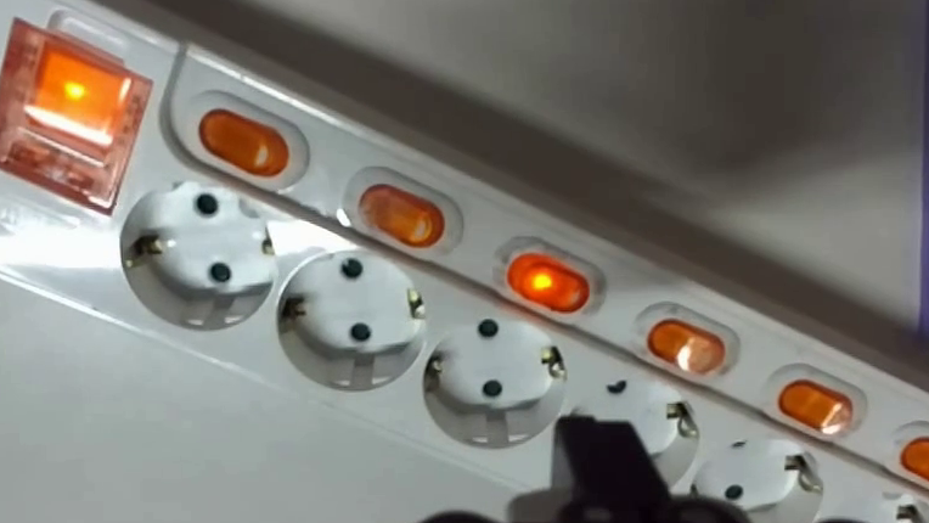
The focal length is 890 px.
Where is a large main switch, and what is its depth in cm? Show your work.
Location: (68, 114)
Endpoints: (39, 185), (87, 45)
Size in the image = sqrt((87 - 39)^2 + (185 - 45)^2) = 148 px
Physical size ≈ 3.6 cm
Depth = focal length * physical size / size in the image = 890 * 3.6 / 148 = 21.6 cm
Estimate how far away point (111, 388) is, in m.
0.285
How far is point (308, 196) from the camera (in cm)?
22.5
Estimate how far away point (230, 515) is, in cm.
30.5
